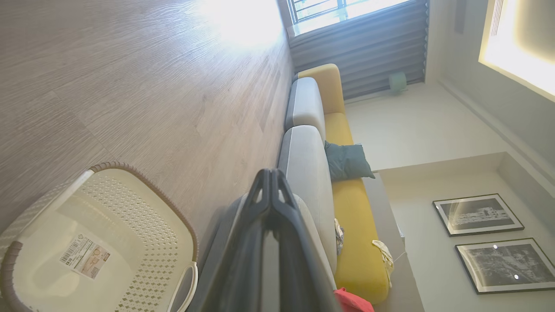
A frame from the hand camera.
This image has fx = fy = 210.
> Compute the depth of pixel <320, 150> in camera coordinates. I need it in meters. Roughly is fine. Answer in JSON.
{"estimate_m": 1.68}
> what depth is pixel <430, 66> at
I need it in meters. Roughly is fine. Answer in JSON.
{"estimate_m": 3.30}
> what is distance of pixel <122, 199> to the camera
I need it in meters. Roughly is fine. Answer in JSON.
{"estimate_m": 0.42}
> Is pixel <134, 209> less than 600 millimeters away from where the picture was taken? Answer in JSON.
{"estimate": true}
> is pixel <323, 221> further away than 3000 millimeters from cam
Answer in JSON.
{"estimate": false}
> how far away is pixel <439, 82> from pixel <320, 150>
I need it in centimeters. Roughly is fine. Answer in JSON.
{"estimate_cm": 309}
